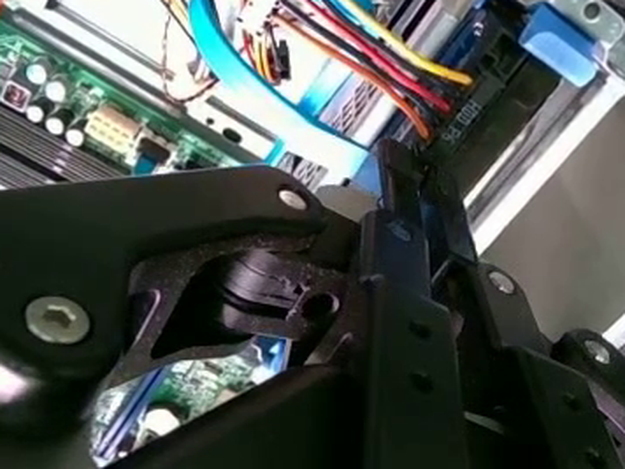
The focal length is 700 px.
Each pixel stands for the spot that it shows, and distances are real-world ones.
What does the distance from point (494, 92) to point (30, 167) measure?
0.23 m

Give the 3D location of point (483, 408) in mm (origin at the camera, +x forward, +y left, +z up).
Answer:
(100, -25, -26)

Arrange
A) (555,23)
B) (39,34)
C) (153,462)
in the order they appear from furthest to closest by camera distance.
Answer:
1. (39,34)
2. (555,23)
3. (153,462)

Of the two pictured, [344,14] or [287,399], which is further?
[344,14]

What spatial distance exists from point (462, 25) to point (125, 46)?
18.9 centimetres

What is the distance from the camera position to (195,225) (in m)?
0.10

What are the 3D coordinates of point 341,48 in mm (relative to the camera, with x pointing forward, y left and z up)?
(149, -6, 40)

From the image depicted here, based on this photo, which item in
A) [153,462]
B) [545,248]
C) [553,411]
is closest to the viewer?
[153,462]

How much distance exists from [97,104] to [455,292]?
22.6 cm

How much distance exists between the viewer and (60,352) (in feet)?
0.23

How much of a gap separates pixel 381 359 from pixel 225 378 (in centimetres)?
30.9

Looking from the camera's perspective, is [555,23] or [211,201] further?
[555,23]

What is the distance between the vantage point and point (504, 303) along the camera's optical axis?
0.12 meters

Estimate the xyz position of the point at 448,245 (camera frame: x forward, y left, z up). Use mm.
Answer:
(130, -26, -2)

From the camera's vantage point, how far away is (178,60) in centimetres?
30.3

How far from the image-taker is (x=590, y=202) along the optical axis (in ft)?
0.80

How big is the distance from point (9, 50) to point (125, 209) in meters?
0.24

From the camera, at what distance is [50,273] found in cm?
7.9

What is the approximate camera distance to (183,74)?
0.30 meters

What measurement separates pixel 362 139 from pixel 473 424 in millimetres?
92

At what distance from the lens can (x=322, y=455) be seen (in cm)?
7.8

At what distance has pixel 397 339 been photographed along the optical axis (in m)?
0.09
